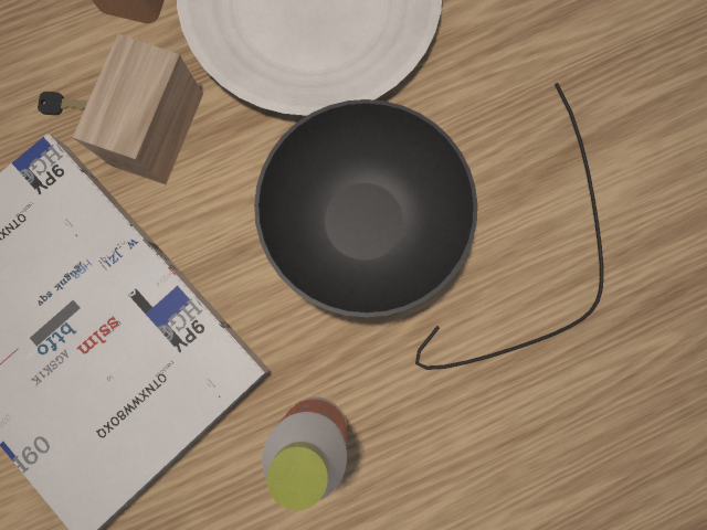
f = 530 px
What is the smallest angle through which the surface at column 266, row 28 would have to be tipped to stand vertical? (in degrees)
Roughly 90 degrees
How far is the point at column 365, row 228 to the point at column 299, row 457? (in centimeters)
Roughly 20 centimetres
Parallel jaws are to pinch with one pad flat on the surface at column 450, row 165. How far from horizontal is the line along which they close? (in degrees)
Roughly 21 degrees
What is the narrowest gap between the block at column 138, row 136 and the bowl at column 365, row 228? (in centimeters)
Roughly 8 centimetres
